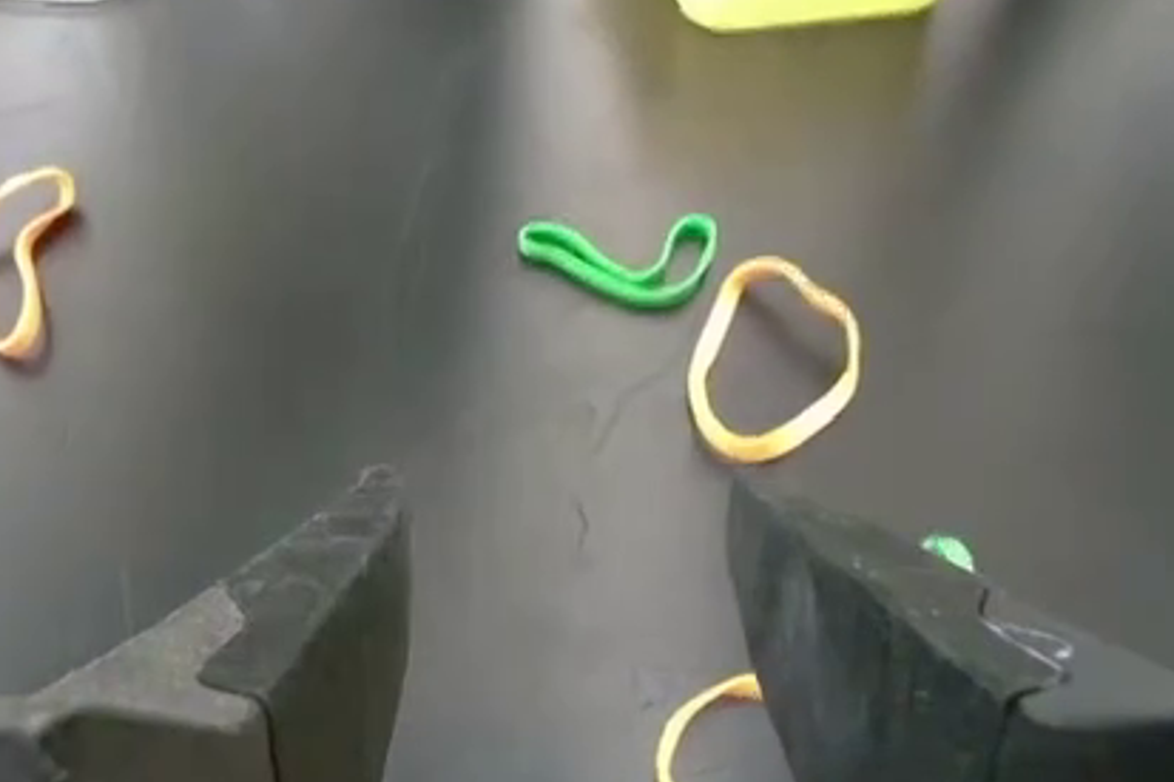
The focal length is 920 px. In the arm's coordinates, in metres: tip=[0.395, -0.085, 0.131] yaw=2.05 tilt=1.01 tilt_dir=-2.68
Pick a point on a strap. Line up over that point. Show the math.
Strap: at (740, 447)
Where the gripper would land: (528, 773)
Error right in the image ≈ 0.061 m
Error up in the image ≈ 0.082 m
Image right, in the arm's axes = (cos(yaw), sin(yaw)) = (cos(2.05), sin(2.05)) = (-0.461, 0.887)
Image up, in the arm's axes = (-sin(yaw), cos(yaw)) = (-0.887, -0.461)
Move = error right · image right + error up · image up = 0.061 · (-0.461, 0.887) + 0.082 · (-0.887, -0.461) = (-0.101, 0.016) m
Target = tip + move = (0.395, -0.085) + (-0.101, 0.016) = (0.294, -0.069) m
Distance to move = √((-0.101)² + 0.016²) = 0.102 m
Lined up before moving (within 0.02 m)? 0.102 ≥ 0.02, so no
